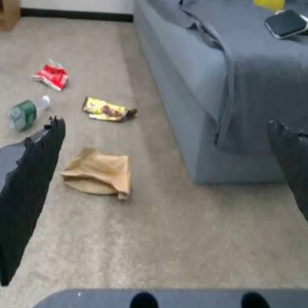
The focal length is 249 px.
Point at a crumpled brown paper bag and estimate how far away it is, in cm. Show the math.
Location: (97, 172)
Opposite edges: (66, 165), (130, 179)
Apparent size = sqrt((130 - 66)^2 + (179 - 165)^2) = 66 px
True size ≈ 17.7 cm
Distance from the camera = focal length * true size / apparent size = 249 * 17.7 / 66 = 66.8 cm
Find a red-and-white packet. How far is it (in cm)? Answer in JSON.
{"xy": [51, 75], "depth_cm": 109.8}
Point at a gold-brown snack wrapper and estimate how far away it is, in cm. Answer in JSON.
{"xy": [107, 110], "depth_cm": 93.1}
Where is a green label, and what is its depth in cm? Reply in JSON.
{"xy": [26, 113], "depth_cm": 79.3}
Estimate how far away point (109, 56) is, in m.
1.383
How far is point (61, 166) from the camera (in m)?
0.717
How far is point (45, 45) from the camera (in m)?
1.410
